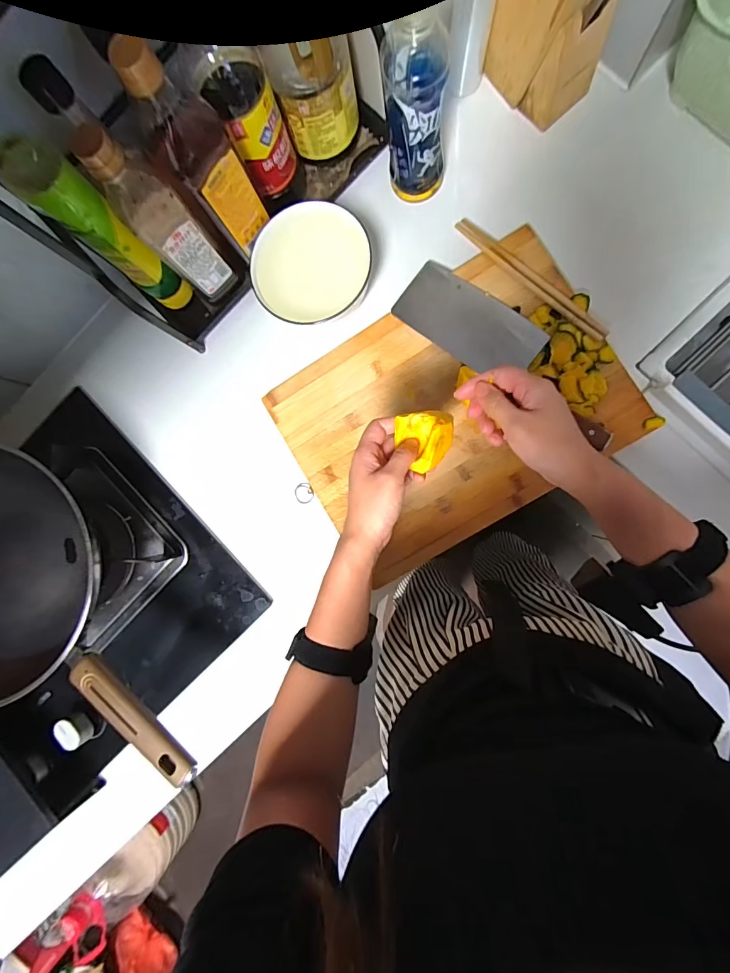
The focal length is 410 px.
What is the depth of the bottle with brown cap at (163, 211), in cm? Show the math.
Endpoints: (73, 131), (231, 287)
Real size ≈ 24.3 cm
Apparent size = √((231 − 73)² + (287 − 131)²) = 222 px
Depth = focal length × real size / apparent size = 410 × 24.3 / 222 = 44.9 cm
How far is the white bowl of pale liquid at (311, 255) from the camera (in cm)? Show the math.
Endpoints: (310, 201), (310, 325)
Real size ≈ 16.0 cm
Apparent size = 325 − 201 = 124 px
Depth = focal length × real size / apparent size = 410 × 16.0 / 124 = 52.9 cm
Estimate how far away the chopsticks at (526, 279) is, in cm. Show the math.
Endpoints: (458, 221), (606, 338)
Real size ≈ 23.6 cm
Apparent size = √((606 − 458)² + (338 − 221)²) = 189 px
Depth = focal length × real size / apparent size = 410 × 23.6 / 189 = 51.2 cm
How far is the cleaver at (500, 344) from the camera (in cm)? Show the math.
Endpoints: (396, 299), (610, 437)
Real size ≈ 31.5 cm
Apparent size = √((610 − 396)² + (437 − 299)²) = 255 px
Depth = focal length × real size / apparent size = 410 × 31.5 / 255 = 50.6 cm
